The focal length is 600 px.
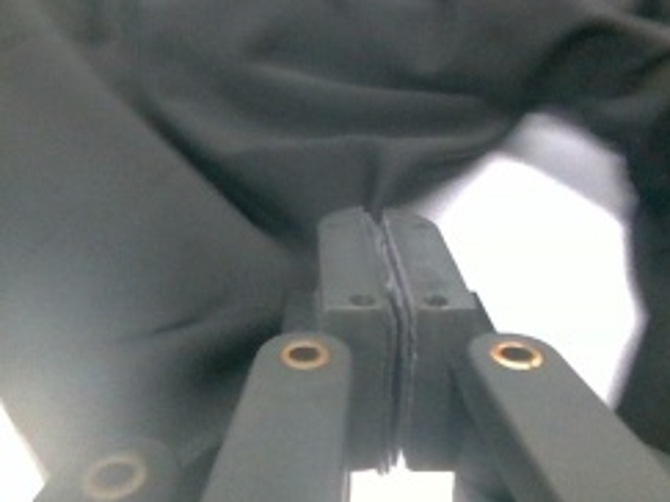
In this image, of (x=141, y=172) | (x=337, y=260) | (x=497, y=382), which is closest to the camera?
(x=497, y=382)

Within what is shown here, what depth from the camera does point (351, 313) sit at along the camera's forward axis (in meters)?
0.077

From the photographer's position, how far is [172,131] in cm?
12.7

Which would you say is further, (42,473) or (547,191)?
(547,191)

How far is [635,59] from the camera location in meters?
0.117

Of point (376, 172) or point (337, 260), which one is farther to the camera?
point (376, 172)

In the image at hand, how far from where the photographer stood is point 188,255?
105 millimetres

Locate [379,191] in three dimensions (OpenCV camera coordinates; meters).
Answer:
(0.009, -0.012, 0.120)

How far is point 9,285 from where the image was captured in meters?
0.107

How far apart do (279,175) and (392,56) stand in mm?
42

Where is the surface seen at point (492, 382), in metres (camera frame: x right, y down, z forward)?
(0.017, 0.014, 0.065)

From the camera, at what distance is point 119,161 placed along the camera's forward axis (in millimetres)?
119

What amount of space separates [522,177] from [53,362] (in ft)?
0.364

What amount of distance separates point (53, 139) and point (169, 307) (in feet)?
0.169

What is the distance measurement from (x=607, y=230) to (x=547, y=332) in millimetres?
31

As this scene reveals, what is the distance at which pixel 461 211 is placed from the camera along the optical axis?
140 mm

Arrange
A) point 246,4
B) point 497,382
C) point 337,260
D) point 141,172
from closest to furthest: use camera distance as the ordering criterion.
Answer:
point 497,382, point 337,260, point 141,172, point 246,4

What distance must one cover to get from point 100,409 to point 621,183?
12.6 cm

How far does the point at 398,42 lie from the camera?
0.441 ft

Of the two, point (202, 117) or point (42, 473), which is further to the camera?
point (202, 117)

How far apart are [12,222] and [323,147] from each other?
62 millimetres

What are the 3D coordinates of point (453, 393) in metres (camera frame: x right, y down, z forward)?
(0.015, 0.018, 0.076)

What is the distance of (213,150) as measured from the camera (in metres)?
0.120
